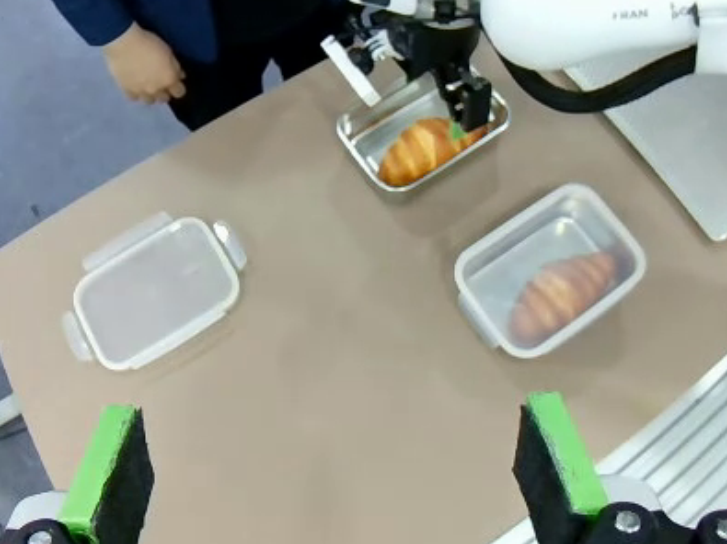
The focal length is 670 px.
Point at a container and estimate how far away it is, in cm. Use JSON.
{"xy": [569, 223], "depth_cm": 74.2}
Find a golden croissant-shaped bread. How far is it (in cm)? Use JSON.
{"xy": [565, 287], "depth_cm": 67.1}
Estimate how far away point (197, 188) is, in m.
0.80
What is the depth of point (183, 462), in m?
0.68
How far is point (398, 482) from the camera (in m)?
0.65
